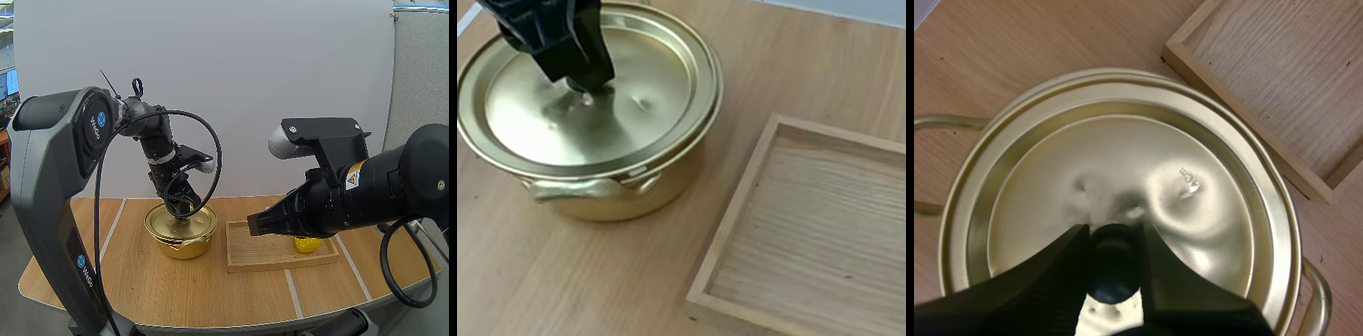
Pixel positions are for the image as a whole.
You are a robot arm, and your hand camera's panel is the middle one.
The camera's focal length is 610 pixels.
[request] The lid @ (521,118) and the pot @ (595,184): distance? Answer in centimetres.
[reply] 9.3 centimetres
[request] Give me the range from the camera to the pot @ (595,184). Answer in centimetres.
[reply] 33.6 centimetres
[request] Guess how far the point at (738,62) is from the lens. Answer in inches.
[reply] 20.2 inches
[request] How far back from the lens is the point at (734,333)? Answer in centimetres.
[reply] 36.5 centimetres
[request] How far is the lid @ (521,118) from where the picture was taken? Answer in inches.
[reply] 15.7 inches
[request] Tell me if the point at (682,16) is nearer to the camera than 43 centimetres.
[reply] no
